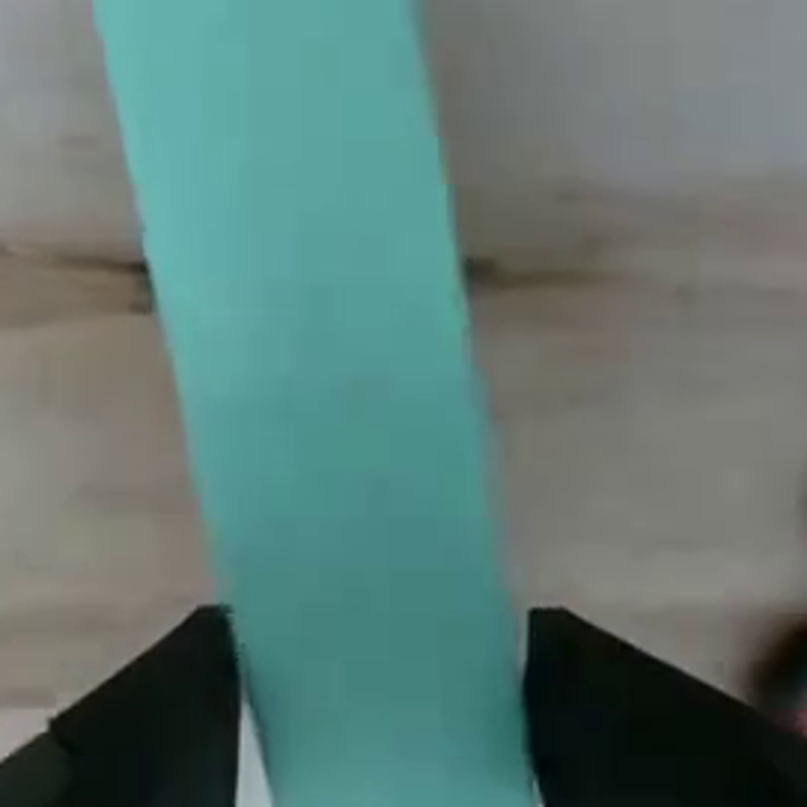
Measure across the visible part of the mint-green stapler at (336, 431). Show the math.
Real size ≈ 2.9 cm
Edge pixels: (191, 462), (483, 400)
Size in the image = √((483 - 191)² + (462 - 400)²) = 299 px
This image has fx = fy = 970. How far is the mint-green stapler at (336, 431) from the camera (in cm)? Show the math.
Depth = focal length × real size / size in the image = 970 × 2.9 / 299 = 9.4 cm
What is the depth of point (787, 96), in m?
0.137
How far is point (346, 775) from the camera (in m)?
0.100
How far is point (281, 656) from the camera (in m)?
0.098
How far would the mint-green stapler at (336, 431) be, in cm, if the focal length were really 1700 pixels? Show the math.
Depth = focal length × real size / size in the image = 1700 × 2.9 / 299 = 16.5 cm
